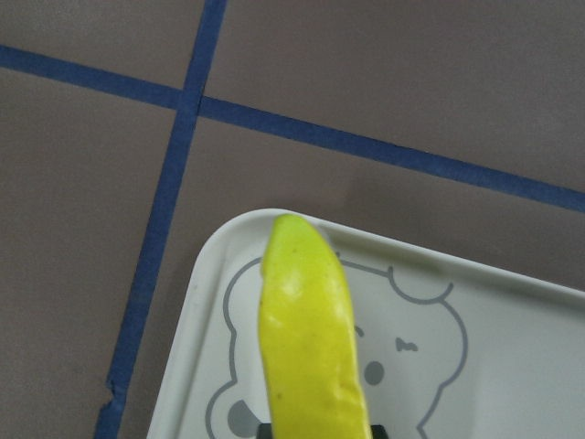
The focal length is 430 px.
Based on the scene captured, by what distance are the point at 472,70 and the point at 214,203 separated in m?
0.139

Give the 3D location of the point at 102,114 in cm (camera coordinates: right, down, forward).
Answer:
(-8.6, -4.9, 19.3)

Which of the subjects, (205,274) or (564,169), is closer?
(205,274)

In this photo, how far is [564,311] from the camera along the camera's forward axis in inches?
7.82

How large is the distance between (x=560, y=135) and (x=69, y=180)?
232mm

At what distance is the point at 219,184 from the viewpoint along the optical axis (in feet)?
0.638

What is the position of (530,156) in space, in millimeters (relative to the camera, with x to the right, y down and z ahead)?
(114, -31, 204)

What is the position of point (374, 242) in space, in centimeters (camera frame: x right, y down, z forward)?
(3.7, 0.9, 19.1)

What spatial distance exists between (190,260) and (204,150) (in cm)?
5.0

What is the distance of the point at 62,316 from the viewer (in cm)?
18.7

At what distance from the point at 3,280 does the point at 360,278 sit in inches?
6.24

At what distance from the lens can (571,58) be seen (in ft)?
0.684

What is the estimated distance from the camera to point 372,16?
20.4 centimetres

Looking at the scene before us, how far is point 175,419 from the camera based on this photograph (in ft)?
0.602

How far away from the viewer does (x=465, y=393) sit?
0.636 feet

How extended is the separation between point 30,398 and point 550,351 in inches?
9.25

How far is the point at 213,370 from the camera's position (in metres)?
0.187

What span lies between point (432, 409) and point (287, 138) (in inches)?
5.52

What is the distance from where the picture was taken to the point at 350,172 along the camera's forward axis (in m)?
0.198
